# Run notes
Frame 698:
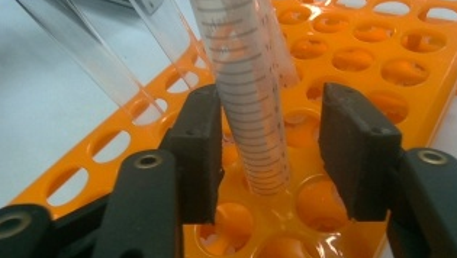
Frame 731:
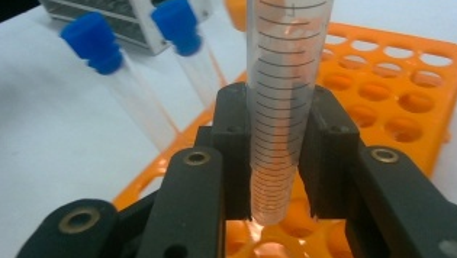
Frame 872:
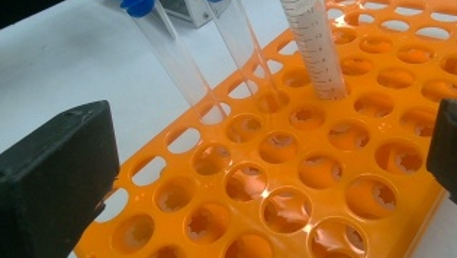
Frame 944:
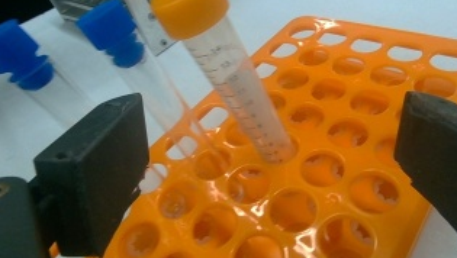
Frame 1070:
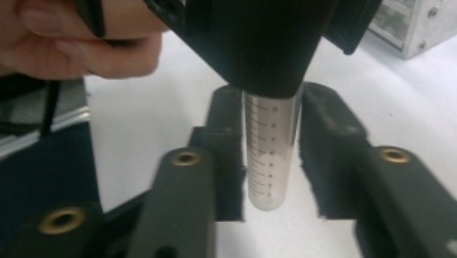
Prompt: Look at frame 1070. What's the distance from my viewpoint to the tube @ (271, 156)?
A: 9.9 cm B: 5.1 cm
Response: A

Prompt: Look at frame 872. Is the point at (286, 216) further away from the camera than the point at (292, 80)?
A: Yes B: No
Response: B

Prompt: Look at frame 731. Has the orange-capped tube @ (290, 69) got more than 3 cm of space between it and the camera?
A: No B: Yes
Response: B

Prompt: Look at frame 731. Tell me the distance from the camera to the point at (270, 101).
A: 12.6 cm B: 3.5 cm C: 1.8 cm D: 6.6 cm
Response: D

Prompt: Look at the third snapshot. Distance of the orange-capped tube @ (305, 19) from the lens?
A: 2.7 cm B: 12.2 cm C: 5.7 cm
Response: B

